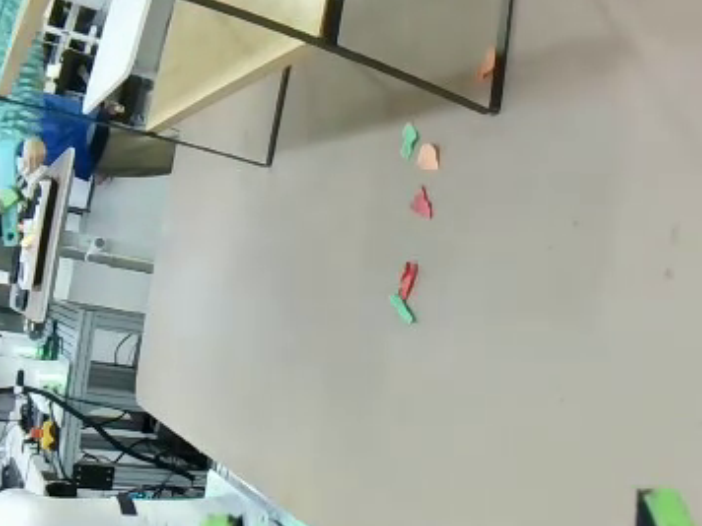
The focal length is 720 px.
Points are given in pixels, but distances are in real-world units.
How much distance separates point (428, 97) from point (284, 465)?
387mm

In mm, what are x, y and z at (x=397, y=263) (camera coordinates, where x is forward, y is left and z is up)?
(608, -39, 0)

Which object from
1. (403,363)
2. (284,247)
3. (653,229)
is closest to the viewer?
(653,229)

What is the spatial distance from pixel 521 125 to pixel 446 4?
16.8 cm

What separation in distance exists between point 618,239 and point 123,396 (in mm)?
2313

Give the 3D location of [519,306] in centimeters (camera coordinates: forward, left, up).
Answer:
(48.2, -11.5, -2.9)

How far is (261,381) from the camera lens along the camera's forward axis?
781 mm

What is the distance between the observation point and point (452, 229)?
1.827 ft

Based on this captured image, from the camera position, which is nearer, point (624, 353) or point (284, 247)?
point (624, 353)

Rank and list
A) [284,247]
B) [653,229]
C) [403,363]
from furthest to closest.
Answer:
[284,247]
[403,363]
[653,229]

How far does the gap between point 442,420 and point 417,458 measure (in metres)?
0.041

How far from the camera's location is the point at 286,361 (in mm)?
737

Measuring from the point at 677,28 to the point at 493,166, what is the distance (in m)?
0.175

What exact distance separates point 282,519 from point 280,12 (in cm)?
69.9

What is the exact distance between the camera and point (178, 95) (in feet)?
2.164

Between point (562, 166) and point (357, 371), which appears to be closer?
point (562, 166)

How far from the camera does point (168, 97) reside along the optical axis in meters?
0.682

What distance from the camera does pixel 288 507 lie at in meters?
0.688

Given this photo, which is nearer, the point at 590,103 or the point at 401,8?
the point at 590,103

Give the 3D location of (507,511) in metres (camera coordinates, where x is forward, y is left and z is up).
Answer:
(0.454, -0.106, -0.165)

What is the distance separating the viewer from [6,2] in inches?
34.23

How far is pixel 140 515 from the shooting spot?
0.959 meters

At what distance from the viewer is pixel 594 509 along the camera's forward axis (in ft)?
1.298
